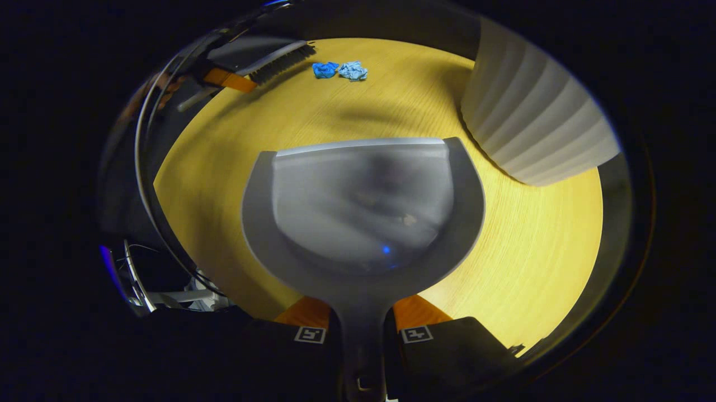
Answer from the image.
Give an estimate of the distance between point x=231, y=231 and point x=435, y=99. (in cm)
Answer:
38.0 centimeters
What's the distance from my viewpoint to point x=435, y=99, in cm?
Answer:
22.0 centimeters
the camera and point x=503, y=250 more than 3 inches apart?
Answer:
yep
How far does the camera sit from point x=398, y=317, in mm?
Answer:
83 millimeters
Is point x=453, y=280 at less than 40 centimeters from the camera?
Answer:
yep
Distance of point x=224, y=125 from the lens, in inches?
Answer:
9.8 inches
